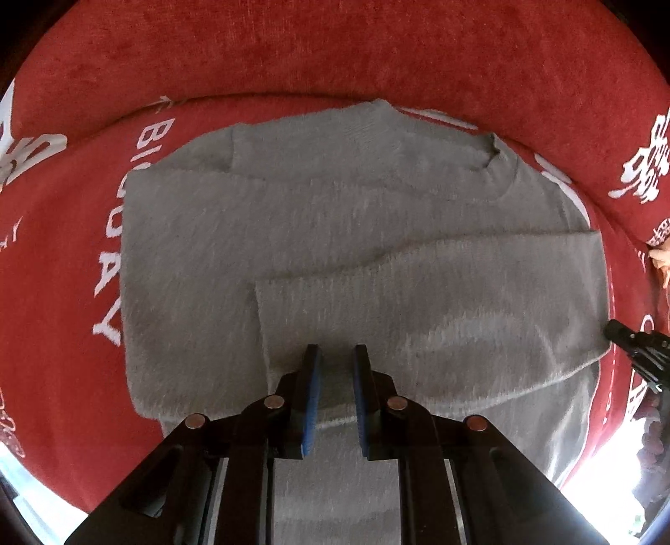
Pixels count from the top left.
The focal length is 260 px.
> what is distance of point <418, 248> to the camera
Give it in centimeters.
14 cm.
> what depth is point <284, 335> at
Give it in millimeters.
I'd say 128 mm.
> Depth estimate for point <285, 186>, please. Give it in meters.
Approximately 0.15 m.
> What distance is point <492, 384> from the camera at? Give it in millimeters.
I'd say 125 mm.
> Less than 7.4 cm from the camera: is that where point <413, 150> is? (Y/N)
N
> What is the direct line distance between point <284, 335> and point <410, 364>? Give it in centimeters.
7 cm or so.
